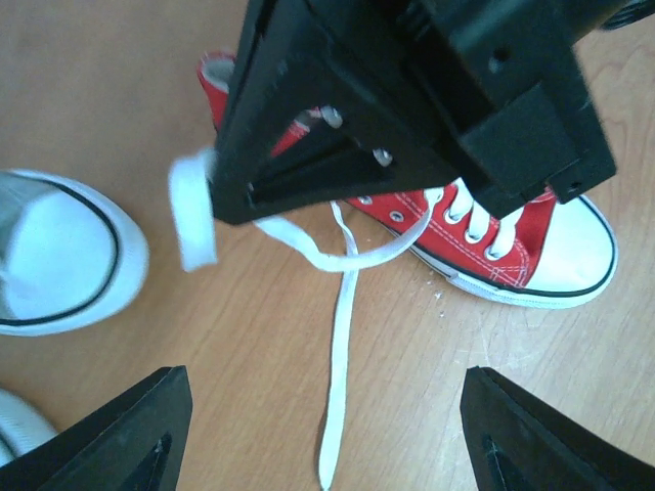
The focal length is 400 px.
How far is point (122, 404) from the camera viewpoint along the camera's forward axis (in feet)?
0.236

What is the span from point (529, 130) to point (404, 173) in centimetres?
4.2

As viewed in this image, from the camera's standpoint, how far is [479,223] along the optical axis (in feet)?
0.674

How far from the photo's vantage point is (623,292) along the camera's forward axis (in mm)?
264

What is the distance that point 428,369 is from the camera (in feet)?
0.818

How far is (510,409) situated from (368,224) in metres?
0.191

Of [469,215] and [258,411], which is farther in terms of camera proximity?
[258,411]

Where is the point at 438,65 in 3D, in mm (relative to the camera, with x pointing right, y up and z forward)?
(22, 36, 78)

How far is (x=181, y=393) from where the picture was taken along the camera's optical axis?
0.300 feet

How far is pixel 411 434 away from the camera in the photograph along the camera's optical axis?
244mm

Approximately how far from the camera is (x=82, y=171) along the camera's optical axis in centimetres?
24.7

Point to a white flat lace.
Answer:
[190, 230]

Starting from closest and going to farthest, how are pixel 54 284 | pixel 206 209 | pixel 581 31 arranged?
1. pixel 581 31
2. pixel 206 209
3. pixel 54 284

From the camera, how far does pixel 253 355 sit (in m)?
0.243

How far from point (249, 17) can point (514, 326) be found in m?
0.236

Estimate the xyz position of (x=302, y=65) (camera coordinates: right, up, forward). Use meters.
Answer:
(-0.004, 0.036, 0.079)

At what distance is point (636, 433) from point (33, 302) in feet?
1.192
